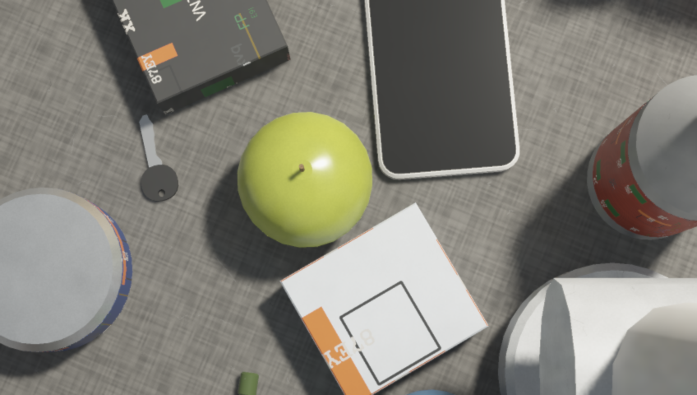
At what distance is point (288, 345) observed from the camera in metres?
0.591

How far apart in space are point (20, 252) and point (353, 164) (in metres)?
0.177

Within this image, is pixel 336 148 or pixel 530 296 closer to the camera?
pixel 336 148

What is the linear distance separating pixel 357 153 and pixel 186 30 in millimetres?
117

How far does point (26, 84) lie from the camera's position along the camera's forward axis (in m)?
0.611

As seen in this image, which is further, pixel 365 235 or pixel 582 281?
pixel 365 235

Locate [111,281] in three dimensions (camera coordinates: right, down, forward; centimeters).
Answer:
(-12.1, 4.3, 56.1)

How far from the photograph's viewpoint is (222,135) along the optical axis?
60.7 centimetres

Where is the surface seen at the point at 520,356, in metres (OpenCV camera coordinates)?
(0.087, 0.081, 0.555)

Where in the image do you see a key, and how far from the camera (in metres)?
[156,169], 0.601 metres

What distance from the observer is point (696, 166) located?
473mm

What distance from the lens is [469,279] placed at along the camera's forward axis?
0.595 metres

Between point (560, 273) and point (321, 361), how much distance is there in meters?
0.138

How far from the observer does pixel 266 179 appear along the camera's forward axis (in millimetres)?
542

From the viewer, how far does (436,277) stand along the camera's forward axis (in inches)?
22.29

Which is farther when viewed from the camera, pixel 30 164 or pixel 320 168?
pixel 30 164

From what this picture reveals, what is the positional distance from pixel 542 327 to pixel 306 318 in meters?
0.125

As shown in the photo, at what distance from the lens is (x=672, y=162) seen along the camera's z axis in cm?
48.1
